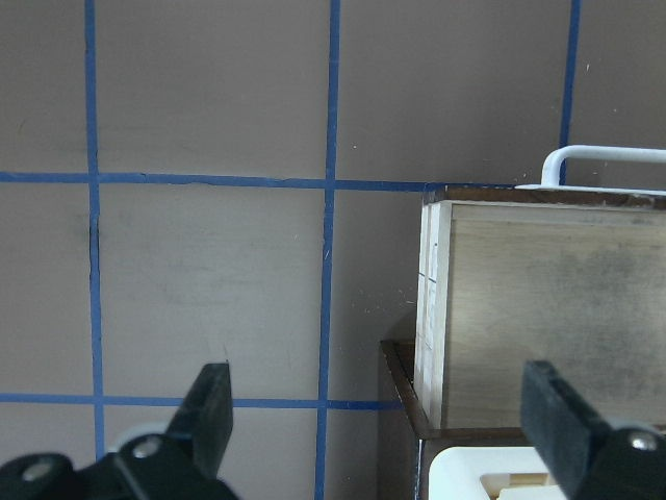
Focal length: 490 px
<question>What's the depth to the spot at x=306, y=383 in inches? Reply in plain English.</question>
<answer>About 20.4 in from the camera.</answer>
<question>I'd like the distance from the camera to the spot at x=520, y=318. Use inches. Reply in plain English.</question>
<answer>Depth: 15.3 in.</answer>
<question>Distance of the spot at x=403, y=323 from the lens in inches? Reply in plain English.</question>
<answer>That's 20.3 in.</answer>
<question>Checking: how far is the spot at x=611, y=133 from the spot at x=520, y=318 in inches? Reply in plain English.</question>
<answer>I get 9.8 in.</answer>
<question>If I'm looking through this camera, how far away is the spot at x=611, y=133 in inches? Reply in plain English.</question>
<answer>About 19.8 in.</answer>
